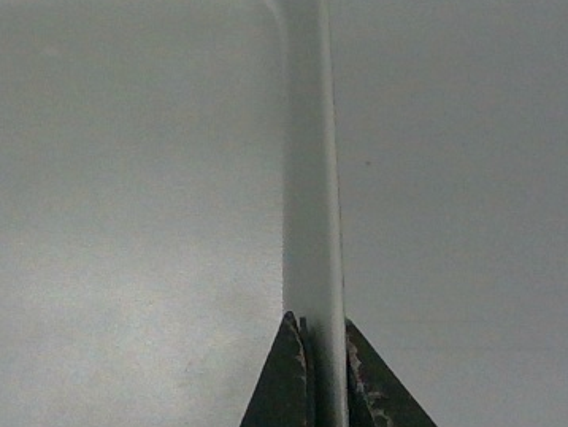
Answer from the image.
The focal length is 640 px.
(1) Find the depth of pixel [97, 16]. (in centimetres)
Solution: 13.5
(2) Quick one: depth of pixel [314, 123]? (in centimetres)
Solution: 11.0
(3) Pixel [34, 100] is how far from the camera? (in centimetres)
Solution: 12.8
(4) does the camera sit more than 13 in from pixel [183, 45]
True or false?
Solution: False.
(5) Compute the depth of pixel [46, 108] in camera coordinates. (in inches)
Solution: 5.0
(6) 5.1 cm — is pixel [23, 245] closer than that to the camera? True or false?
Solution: False.
